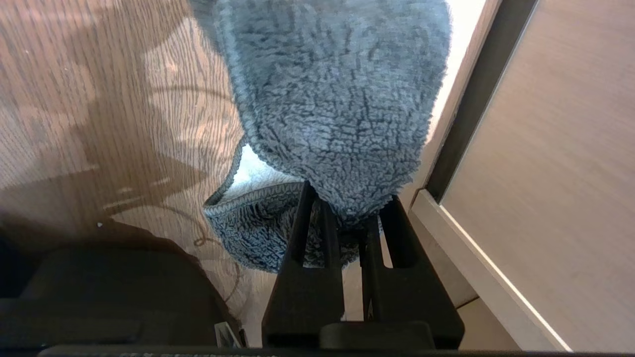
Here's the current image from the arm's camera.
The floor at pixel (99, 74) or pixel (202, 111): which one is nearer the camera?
The floor at pixel (99, 74), by the look of it.
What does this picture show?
A black gripper holds a fluffy grey-blue cloth above a wood-grain surface, beside pale panels.
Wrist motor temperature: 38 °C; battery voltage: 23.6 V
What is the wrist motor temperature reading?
38 °C
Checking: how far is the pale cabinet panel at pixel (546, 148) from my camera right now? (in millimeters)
That's 427 millimetres.
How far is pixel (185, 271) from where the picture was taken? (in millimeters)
Roughly 497 millimetres from the viewpoint.
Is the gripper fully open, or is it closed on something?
Closed on something
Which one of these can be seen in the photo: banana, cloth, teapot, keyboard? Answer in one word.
Cloth
